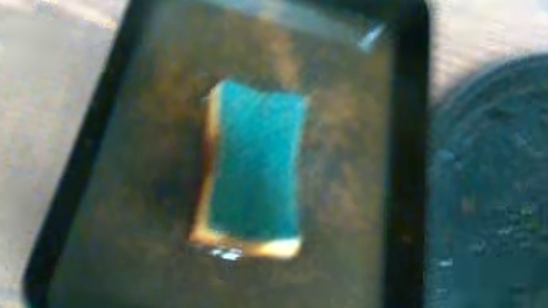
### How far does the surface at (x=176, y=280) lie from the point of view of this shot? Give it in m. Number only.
0.271

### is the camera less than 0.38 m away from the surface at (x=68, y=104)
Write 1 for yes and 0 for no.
1

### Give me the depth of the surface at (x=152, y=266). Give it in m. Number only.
0.271

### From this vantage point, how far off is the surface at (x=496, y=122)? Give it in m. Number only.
0.382

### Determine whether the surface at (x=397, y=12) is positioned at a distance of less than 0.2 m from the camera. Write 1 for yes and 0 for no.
0

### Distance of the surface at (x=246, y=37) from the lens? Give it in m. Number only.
0.355

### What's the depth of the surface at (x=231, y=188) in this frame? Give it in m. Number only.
0.271

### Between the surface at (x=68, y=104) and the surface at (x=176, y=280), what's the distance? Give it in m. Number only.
0.119

